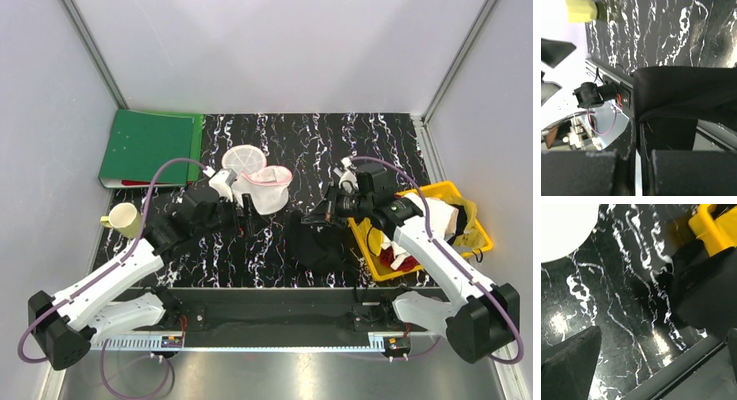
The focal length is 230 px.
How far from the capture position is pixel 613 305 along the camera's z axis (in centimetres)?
37.6

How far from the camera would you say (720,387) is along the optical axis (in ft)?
1.490

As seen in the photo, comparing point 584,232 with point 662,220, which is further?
point 662,220

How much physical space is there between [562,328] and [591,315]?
0.044 m

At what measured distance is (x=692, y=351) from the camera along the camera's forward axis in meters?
0.440

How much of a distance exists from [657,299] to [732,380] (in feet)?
0.803

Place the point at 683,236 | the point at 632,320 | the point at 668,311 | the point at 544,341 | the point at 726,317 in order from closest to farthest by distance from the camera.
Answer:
1. the point at 726,317
2. the point at 544,341
3. the point at 632,320
4. the point at 668,311
5. the point at 683,236

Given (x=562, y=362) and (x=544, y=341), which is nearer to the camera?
(x=562, y=362)

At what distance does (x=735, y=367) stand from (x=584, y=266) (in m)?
0.288

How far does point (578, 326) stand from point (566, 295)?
48mm

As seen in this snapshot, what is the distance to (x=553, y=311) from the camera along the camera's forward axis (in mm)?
336

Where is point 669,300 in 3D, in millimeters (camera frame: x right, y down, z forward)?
(56, -2, 424)

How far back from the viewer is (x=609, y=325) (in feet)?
1.211

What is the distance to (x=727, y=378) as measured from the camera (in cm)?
46.4

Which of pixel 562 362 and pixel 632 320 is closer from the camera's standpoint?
pixel 562 362

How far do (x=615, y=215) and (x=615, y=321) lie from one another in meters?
0.177

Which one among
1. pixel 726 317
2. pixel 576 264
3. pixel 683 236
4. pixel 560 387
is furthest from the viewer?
pixel 683 236

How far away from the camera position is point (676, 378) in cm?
41.9

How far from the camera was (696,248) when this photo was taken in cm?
42.2

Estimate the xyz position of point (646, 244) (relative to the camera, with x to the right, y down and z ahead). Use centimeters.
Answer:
(1.5, -10.3, 41.5)

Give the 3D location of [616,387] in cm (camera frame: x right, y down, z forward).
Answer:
(-3.3, 13.2, 36.4)

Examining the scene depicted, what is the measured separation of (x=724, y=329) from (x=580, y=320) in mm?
206

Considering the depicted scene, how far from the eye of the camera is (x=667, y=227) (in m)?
0.441
